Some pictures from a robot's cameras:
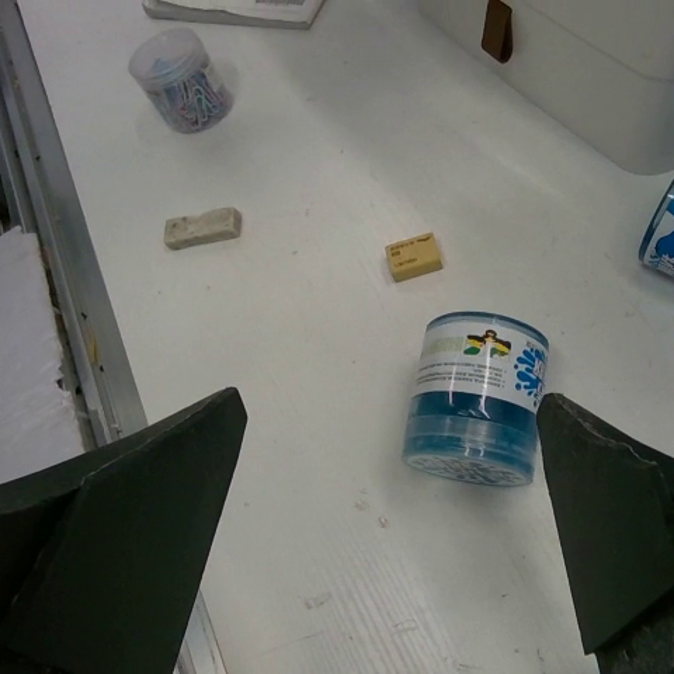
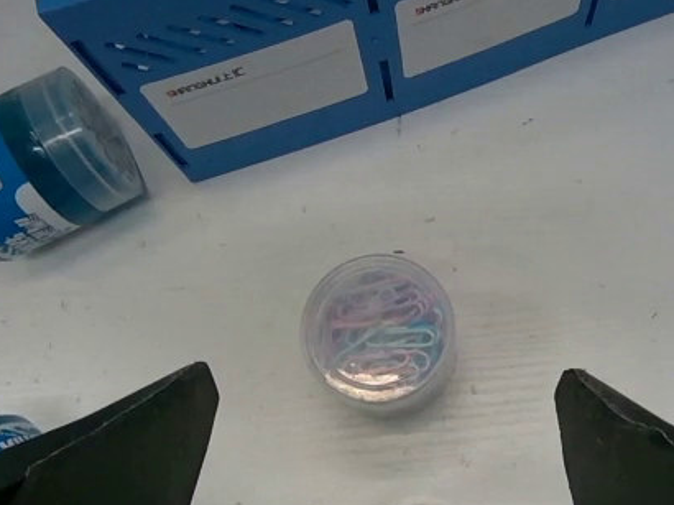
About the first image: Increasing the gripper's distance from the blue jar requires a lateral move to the left.
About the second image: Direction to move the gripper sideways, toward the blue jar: left.
